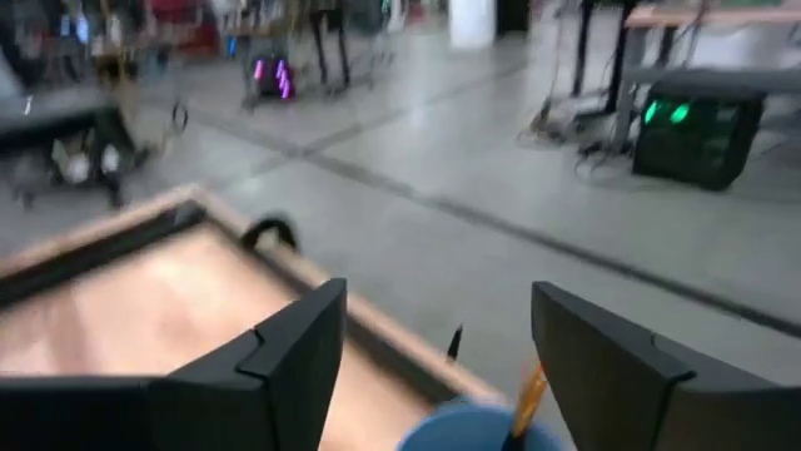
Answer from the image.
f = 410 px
distance gripper fingertips→the paintbrush seen at (532, 400)? Approx. 11.1 cm.
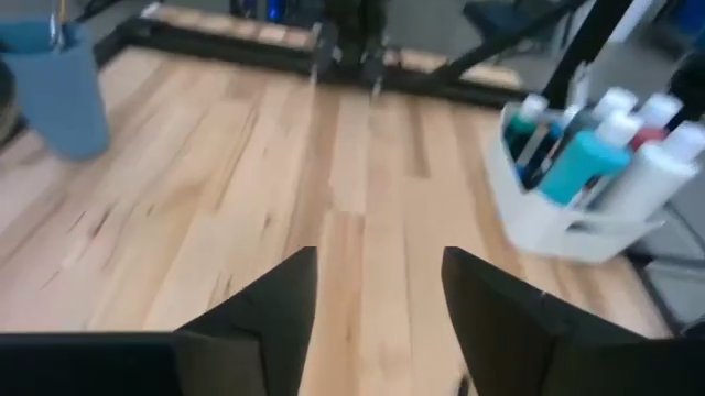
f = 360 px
distance gripper fingertips→the blue cup seen at (60, 99)? Approx. 38.3 cm.
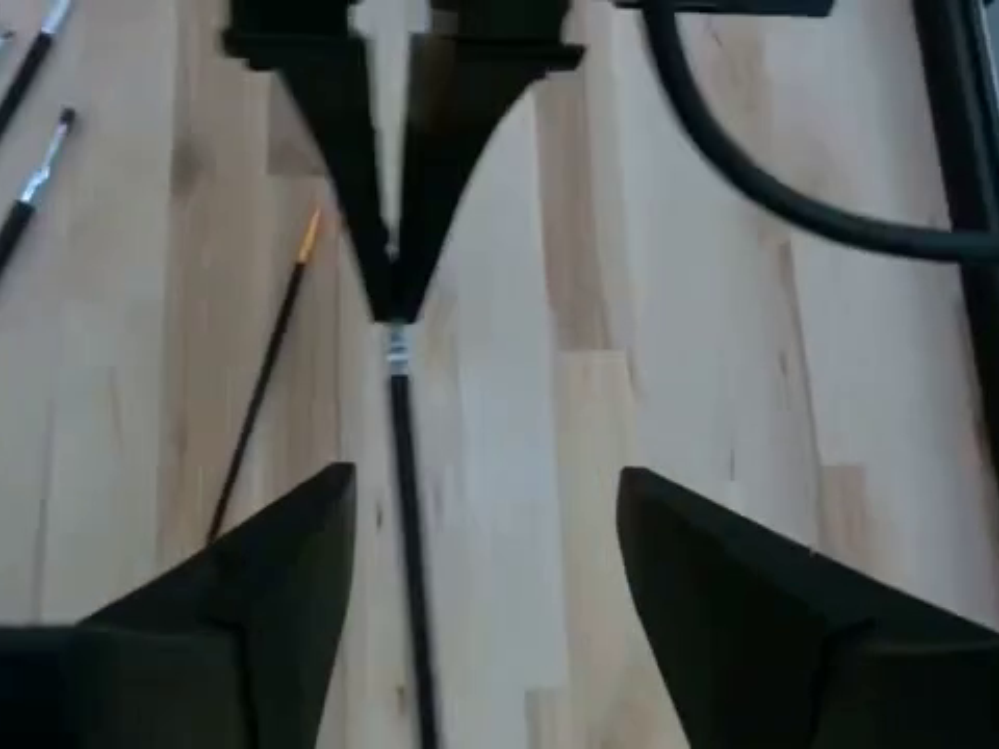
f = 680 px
distance gripper fingertips→the thin dark paintbrush seen at (23, 209)? Approx. 27.8 cm.
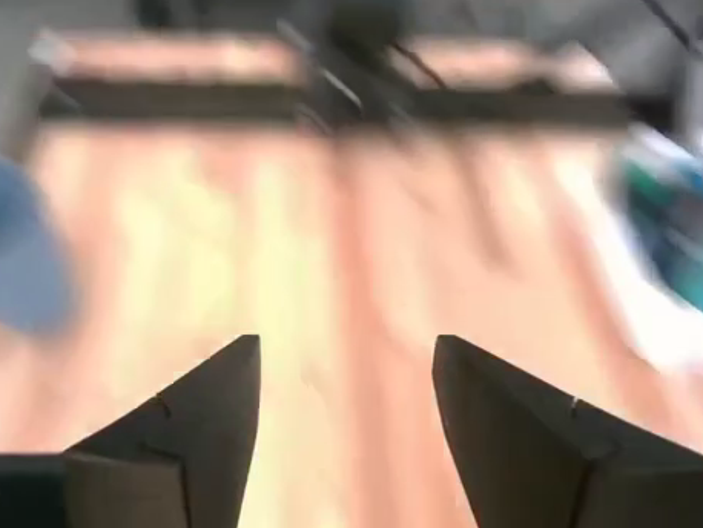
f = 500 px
distance gripper fingertips→the blue cup seen at (3, 261)? Approx. 28.8 cm.
